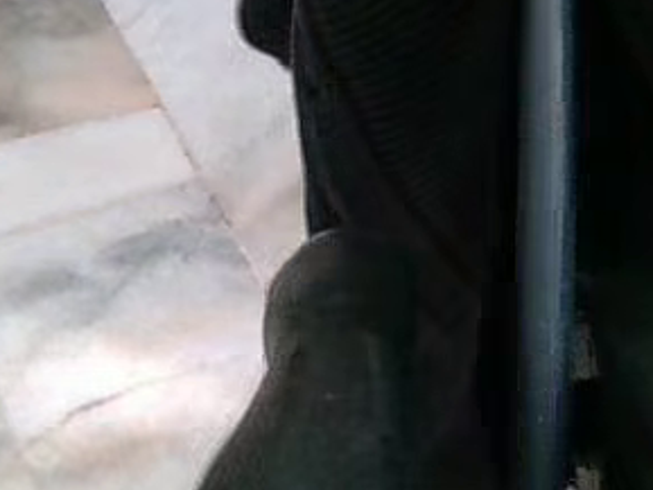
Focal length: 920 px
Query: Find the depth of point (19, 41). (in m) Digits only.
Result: 1.113
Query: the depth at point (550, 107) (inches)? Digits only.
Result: 3.2
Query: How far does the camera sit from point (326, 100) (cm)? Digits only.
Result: 11.0
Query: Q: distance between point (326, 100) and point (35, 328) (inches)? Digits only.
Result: 34.4
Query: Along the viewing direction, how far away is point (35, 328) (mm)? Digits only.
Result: 929
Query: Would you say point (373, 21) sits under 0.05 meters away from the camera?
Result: No
